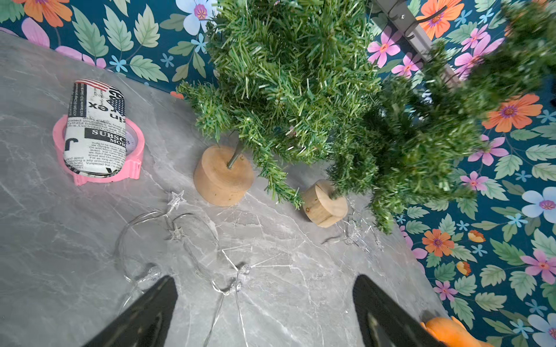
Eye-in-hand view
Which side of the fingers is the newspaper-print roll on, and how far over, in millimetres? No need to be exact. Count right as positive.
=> -222
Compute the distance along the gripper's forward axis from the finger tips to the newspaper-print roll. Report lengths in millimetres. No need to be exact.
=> 185
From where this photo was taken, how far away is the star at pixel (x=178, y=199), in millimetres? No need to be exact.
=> 333
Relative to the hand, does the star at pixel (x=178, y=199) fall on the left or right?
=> left
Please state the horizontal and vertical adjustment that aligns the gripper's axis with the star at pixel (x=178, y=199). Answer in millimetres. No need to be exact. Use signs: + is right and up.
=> (-154, -98)
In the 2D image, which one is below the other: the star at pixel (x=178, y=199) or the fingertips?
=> the fingertips
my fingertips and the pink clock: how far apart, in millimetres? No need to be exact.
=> 307
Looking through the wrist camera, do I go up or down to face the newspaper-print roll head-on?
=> up
